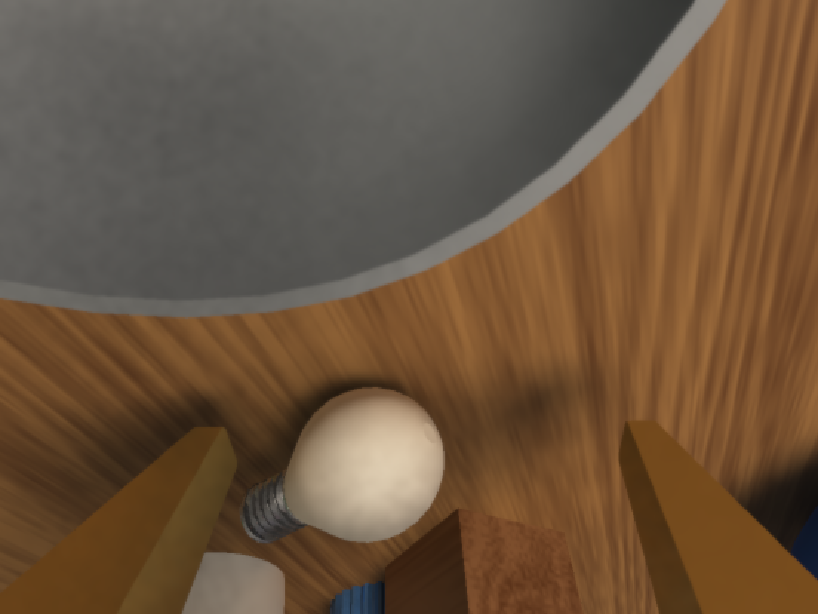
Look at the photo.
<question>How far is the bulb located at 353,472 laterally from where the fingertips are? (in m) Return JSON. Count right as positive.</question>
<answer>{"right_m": -0.016}</answer>
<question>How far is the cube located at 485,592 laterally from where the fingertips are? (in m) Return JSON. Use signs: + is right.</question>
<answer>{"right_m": 0.015}</answer>
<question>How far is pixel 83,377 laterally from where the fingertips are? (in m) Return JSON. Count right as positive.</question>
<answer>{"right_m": -0.087}</answer>
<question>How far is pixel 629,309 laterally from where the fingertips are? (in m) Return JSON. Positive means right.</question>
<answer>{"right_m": 0.053}</answer>
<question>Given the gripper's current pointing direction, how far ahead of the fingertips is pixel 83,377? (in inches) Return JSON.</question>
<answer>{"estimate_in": 0.5}</answer>
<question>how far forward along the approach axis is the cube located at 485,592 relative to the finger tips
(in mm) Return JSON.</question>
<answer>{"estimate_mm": 10}</answer>
